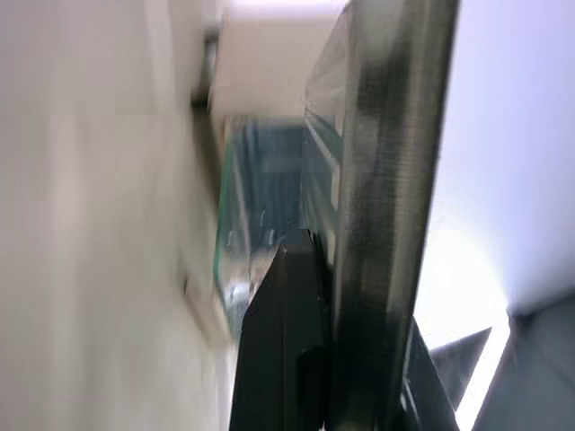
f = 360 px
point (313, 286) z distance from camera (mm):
66
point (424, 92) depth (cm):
4.9
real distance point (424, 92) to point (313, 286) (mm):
38
